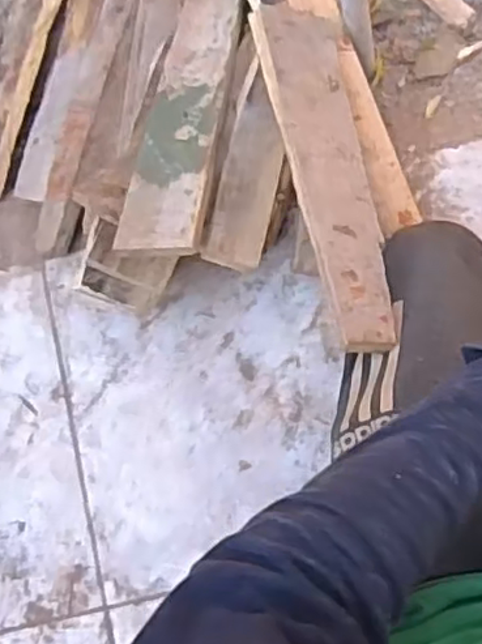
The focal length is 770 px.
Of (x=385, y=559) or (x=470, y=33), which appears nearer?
(x=385, y=559)

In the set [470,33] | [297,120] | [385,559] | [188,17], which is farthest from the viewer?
[470,33]

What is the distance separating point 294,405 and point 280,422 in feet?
0.076

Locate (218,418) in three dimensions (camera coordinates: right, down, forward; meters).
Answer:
(-0.021, 0.103, 0.823)

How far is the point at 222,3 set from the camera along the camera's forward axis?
78.0 centimetres

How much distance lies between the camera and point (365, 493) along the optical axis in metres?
0.367

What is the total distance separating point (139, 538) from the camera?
83.0cm

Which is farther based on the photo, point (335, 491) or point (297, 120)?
point (297, 120)

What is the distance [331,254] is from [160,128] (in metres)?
0.224

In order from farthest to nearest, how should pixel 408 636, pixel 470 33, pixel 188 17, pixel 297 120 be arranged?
1. pixel 470 33
2. pixel 188 17
3. pixel 297 120
4. pixel 408 636

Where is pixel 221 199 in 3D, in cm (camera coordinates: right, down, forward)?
(-1.5, -11.4, 74.3)

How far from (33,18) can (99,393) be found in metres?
0.455

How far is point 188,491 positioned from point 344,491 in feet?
1.556

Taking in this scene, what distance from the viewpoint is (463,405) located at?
38.6 cm

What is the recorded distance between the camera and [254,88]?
0.765 metres

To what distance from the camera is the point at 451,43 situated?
2.808 feet

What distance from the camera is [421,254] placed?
2.132 ft

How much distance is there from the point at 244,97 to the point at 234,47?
50mm

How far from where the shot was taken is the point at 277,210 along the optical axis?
797mm

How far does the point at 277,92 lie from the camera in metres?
0.695

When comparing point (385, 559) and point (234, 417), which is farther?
point (234, 417)

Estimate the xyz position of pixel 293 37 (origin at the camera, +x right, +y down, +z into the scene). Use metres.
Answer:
(0.051, -0.262, 0.728)

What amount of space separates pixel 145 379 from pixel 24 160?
29.1 centimetres
